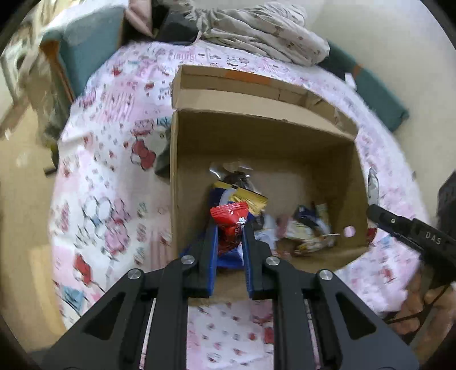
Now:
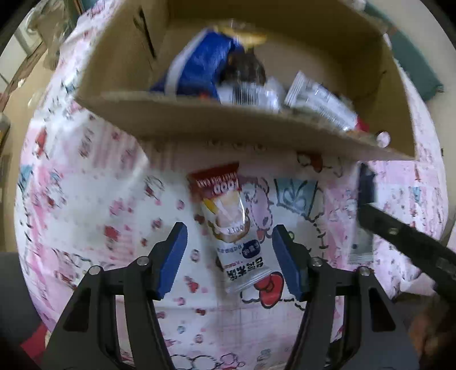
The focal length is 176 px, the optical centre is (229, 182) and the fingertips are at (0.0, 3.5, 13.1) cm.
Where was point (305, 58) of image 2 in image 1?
[287, 179]
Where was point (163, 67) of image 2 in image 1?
[184, 215]
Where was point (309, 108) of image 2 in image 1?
[295, 236]
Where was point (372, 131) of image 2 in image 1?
[341, 228]
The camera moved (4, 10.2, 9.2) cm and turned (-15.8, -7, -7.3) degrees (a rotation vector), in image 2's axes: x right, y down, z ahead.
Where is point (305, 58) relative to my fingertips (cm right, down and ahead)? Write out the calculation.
Same point in image 1: (287, 179)
Lens distortion: too large to triangulate
Depth ≈ 17.8 cm
Right of the camera ≈ 10.3 cm
Down from the camera ≈ -16.9 cm
Offset = (right, down, depth) - fingertips = (10.3, -16.9, 17.8) - (0.0, 3.5, 13.1) = (10.3, -20.4, 4.7) cm
Between the fingers? no
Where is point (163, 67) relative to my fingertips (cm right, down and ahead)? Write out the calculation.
Same point in image 1: (184, 215)
Lens distortion: too large to triangulate
Depth ≈ 14.8 cm
Right of the camera ≈ -7.0 cm
Down from the camera ≈ -12.2 cm
Offset = (right, down, depth) - fingertips = (-7.0, -12.2, 14.8) - (0.0, 3.5, 13.1) = (-7.0, -15.7, 1.7) cm
Between the fingers? no
